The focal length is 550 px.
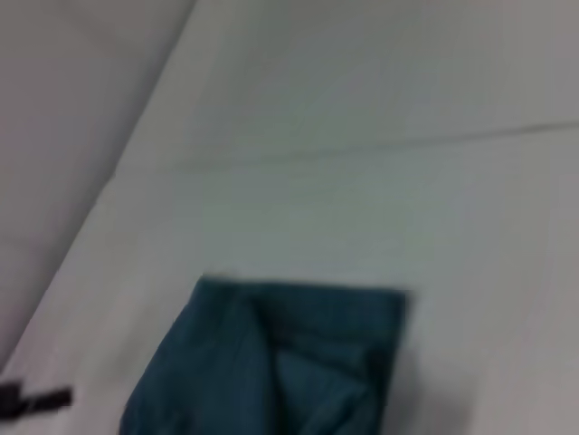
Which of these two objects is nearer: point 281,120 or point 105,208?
point 281,120

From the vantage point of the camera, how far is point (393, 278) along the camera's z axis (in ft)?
1.446

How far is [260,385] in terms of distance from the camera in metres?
0.447

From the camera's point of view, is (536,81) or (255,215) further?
(255,215)

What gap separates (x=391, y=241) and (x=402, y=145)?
0.104 metres

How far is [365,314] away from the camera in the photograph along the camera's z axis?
43.8 cm

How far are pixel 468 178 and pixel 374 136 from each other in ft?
0.420

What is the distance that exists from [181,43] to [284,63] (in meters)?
0.374

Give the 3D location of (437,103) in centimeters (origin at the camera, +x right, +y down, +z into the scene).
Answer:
(13.3, -10.8, 51.2)

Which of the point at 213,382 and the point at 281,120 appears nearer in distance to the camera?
the point at 213,382

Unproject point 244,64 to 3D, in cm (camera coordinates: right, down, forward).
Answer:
(-7.4, -23.0, 81.6)

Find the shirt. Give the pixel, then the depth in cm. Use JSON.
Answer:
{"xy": [290, 362], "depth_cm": 44.4}

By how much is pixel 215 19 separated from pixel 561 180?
748mm

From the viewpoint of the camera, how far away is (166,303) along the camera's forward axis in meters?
0.632

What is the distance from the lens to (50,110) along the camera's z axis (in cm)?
90.9

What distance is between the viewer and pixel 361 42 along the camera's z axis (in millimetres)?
646

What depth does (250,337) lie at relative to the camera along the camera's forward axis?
19.07 inches

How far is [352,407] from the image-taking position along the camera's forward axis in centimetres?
39.1
